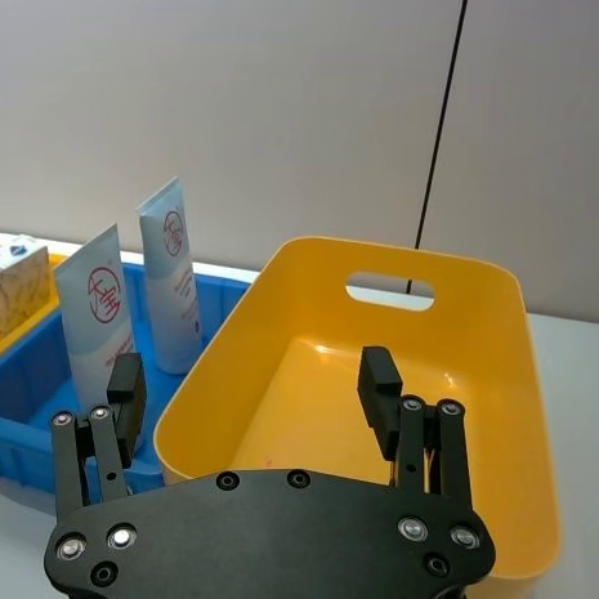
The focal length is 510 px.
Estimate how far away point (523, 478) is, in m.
0.254
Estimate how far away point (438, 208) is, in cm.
52.3
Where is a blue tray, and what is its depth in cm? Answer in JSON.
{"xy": [34, 376], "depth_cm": 42.2}
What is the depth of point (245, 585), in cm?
10.1
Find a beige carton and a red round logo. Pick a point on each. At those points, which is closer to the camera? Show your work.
Beige carton: pixel (13, 287), depth ≈ 47.2 cm
Red round logo: pixel (104, 294), depth ≈ 33.0 cm
Comparison: 33.0 < 47.2
Answer: red round logo
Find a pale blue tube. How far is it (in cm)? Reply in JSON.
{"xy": [168, 272], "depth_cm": 40.9}
